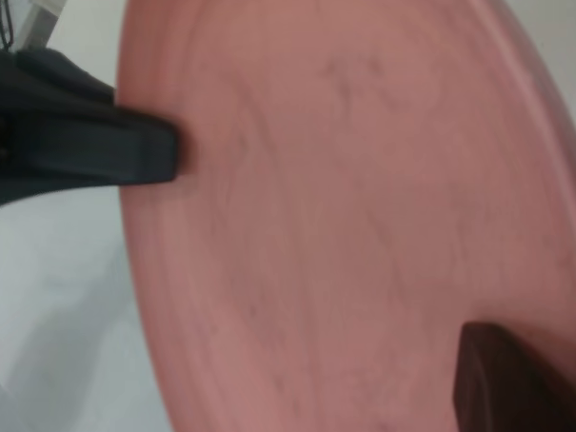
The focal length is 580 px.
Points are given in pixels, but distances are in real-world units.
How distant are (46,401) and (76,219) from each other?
0.168 metres

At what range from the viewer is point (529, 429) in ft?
0.282

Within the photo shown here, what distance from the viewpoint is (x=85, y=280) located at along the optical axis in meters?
0.520

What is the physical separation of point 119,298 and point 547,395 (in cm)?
42.5

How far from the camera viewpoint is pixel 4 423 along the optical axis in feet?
1.752

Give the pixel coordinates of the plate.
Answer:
(349, 220)

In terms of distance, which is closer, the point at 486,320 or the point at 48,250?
the point at 486,320

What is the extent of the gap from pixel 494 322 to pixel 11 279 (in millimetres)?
583

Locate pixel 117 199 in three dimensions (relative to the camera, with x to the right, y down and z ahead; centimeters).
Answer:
(-15.5, -1.5, 52.8)

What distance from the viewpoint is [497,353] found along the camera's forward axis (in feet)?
0.356

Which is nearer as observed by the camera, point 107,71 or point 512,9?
point 512,9

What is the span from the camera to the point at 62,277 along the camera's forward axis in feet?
1.791

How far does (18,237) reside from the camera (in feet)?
2.061

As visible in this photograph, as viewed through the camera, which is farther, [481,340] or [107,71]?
[107,71]

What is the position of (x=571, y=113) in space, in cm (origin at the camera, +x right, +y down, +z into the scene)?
(13.9, -5.0, 28.7)

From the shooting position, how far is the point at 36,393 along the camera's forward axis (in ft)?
1.688

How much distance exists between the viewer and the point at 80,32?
658 millimetres

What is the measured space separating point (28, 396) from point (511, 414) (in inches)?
20.70
